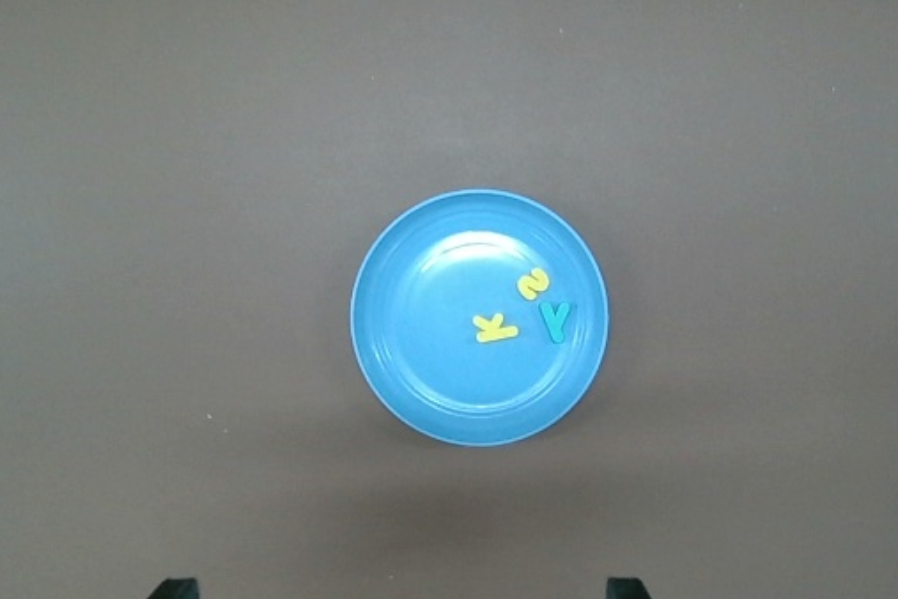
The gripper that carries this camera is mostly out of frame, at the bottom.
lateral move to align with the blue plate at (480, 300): 3.5 cm right
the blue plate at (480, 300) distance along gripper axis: 38.5 cm
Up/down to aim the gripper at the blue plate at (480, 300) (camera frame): up
